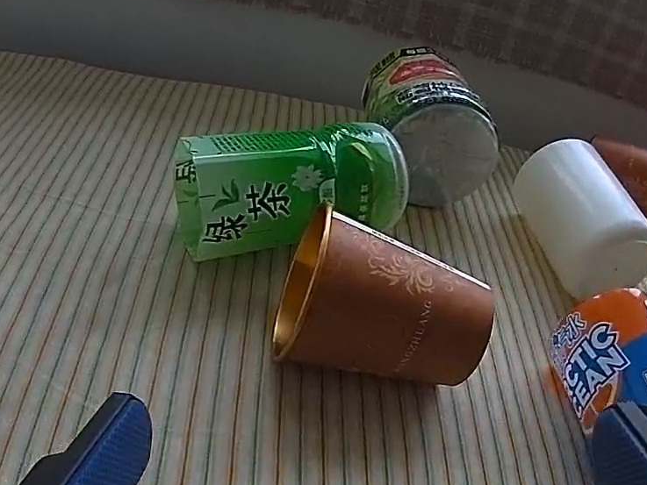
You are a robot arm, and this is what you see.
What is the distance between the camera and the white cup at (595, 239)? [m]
0.306 m.
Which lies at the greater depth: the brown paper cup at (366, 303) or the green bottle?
The green bottle.
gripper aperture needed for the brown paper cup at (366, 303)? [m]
0.055 m.
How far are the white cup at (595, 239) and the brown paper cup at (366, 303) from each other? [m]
0.171 m.
